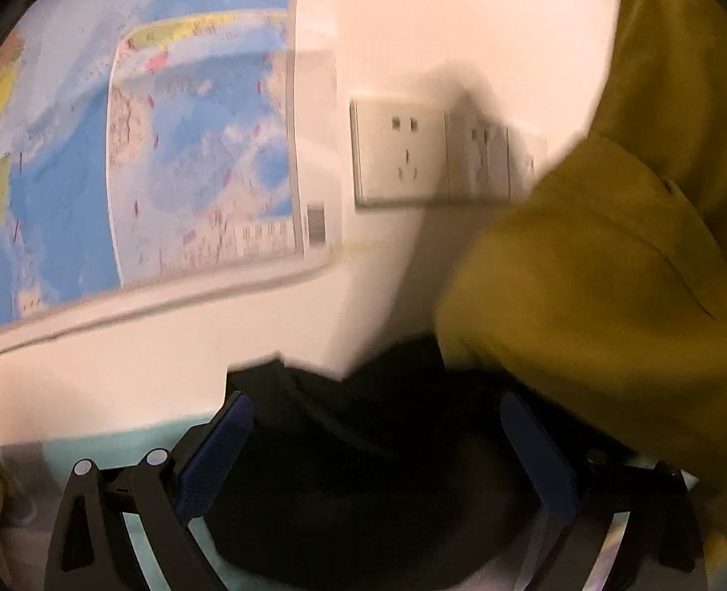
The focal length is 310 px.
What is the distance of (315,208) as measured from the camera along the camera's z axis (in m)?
0.22

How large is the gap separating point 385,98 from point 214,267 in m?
0.19

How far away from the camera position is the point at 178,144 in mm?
161

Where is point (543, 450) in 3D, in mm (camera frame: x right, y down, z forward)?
(51, 45, 69)

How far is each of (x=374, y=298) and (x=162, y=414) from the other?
208 mm

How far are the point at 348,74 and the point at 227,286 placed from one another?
7.36 inches

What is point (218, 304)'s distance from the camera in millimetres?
206

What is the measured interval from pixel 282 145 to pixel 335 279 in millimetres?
111

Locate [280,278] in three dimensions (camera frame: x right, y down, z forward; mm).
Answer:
(-62, -12, 221)

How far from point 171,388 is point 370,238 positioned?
0.20 metres

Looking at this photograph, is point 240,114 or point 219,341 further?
point 219,341

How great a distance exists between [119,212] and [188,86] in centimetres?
9.8

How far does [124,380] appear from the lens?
182 mm

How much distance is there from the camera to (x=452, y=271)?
0.29m

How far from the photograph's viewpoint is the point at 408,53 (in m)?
0.20

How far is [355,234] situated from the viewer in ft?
0.78

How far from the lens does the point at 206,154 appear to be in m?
0.17

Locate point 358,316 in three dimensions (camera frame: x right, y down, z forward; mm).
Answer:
(-4, 17, 257)

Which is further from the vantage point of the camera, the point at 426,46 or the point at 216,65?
the point at 426,46

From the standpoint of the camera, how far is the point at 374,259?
250mm
